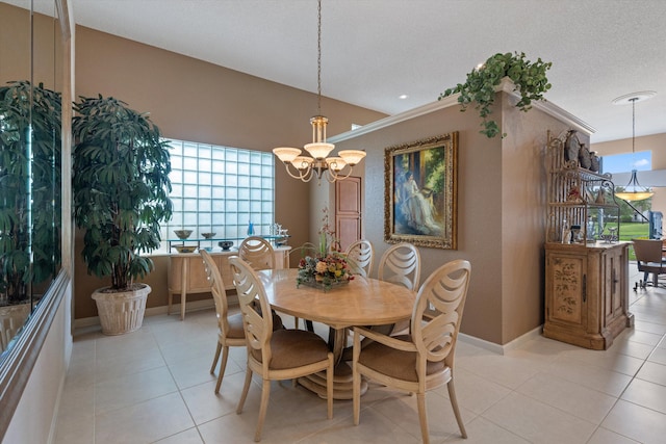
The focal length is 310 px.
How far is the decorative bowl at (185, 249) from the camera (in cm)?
389.8
